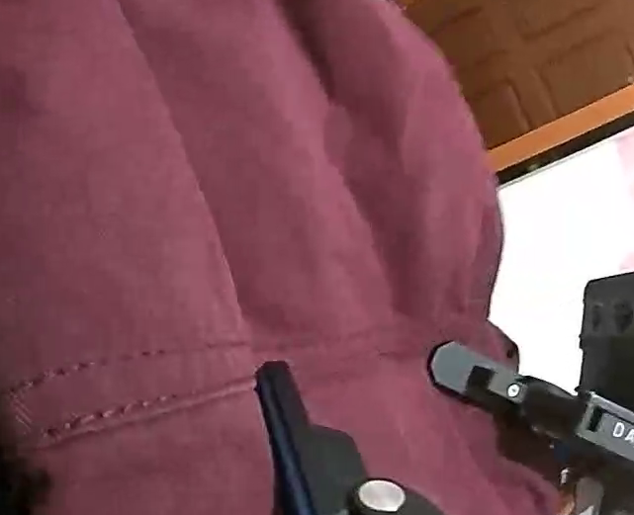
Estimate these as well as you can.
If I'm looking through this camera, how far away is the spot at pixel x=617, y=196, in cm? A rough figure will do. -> It's 114 cm away.
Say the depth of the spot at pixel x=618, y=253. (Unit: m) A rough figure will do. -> 1.13 m from the camera.
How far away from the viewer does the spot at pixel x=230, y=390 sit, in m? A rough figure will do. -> It's about 0.09 m away.
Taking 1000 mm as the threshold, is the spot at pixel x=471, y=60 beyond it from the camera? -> yep
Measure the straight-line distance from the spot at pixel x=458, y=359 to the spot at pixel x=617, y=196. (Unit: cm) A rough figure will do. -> It comes to 110 cm.
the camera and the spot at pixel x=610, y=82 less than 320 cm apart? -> yep
